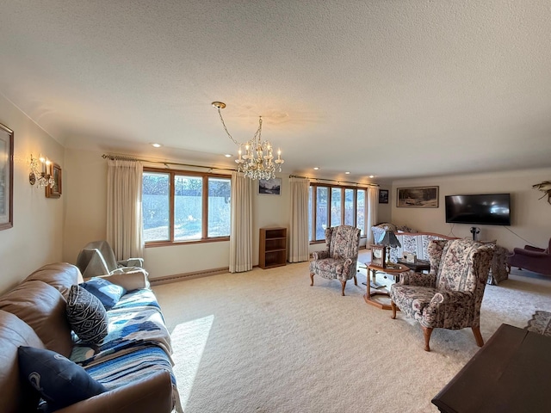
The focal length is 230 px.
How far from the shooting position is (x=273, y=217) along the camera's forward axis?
18.1ft

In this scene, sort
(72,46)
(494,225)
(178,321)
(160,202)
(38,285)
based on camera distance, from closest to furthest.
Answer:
(72,46) → (38,285) → (178,321) → (160,202) → (494,225)

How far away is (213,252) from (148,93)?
3.38 meters

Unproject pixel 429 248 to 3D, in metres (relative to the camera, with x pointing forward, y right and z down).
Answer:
(2.92, 1.99, 0.54)

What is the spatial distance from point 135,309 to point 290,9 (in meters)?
2.56

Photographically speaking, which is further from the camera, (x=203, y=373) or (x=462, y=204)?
(x=462, y=204)

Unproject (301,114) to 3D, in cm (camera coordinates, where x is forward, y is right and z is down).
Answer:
(227, 26, -93)

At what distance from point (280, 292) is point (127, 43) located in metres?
3.53

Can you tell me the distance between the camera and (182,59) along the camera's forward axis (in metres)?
1.43

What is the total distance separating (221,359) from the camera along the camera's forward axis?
6.89 feet

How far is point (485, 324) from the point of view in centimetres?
275

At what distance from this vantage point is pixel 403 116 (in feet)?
7.55

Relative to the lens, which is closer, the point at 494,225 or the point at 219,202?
the point at 219,202

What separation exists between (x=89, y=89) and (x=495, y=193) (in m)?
8.32

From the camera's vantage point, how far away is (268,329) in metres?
2.62

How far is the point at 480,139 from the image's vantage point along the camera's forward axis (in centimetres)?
303

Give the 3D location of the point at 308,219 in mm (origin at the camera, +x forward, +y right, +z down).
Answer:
(6074, 891, 359)

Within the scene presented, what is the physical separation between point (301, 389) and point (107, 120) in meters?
3.25

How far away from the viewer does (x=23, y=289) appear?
1523 mm

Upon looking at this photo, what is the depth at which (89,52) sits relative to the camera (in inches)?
53.9

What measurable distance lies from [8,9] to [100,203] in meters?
3.13

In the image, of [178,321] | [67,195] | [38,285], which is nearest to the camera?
[38,285]
